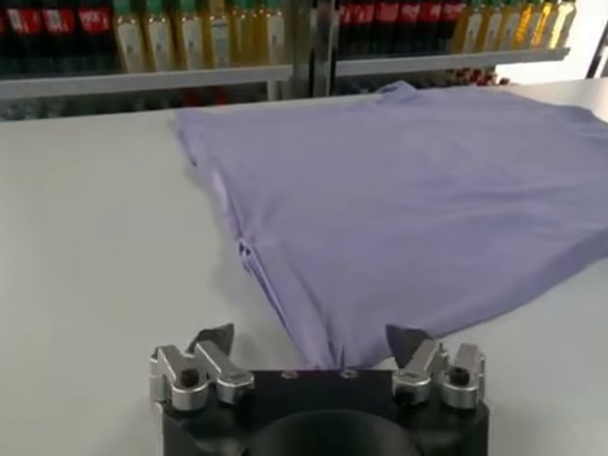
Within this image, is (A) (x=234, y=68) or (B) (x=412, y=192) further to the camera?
(A) (x=234, y=68)

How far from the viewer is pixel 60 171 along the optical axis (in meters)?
0.396

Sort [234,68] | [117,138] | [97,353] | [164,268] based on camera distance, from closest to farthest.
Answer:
1. [97,353]
2. [164,268]
3. [117,138]
4. [234,68]

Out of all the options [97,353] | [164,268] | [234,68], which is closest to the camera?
[97,353]

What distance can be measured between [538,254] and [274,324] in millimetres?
202

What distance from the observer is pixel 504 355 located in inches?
9.29

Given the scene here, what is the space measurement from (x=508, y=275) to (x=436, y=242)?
0.056 metres

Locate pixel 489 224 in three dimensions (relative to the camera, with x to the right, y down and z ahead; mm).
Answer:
(152, -3, 339)

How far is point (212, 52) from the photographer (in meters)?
1.023

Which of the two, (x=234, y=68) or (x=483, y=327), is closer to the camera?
(x=483, y=327)

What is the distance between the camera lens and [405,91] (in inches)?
25.32

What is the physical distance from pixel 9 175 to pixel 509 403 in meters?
0.455

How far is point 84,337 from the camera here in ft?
0.760

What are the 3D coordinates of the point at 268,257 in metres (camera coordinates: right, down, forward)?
(-0.026, 0.021, 0.293)

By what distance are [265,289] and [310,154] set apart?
22.0cm

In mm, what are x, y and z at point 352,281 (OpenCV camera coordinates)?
(32, 36, 274)

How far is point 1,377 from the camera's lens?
0.205 metres

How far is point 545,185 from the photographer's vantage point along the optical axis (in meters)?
0.404

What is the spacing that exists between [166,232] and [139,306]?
8.2cm

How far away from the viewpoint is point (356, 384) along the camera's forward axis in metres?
0.167

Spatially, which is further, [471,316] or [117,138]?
[117,138]

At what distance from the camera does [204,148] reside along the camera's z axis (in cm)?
45.2

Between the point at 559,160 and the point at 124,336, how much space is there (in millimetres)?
473
